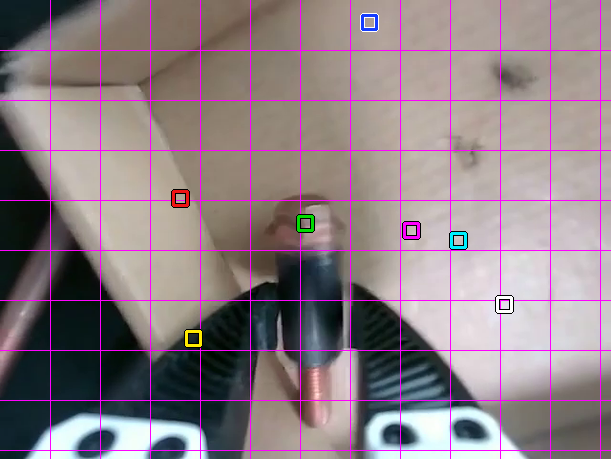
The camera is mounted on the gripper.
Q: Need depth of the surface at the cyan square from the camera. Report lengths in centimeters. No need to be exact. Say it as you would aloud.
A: Fifteen centimetres.
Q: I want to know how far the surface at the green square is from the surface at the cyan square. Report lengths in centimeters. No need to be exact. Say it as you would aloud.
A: Seven centimetres.
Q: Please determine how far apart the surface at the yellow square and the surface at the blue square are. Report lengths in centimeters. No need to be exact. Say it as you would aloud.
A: Ten centimetres.
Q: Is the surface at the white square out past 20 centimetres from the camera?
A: No.
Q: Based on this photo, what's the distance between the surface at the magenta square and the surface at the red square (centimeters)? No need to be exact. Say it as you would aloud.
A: Eight centimetres.
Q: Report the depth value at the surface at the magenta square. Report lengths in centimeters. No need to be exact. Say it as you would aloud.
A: Fifteen centimetres.
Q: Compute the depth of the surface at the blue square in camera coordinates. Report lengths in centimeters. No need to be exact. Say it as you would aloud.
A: Thirteen centimetres.
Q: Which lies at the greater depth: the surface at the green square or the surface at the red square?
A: The surface at the red square.
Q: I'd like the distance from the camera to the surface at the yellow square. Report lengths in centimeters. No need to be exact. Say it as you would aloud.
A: Ten centimetres.
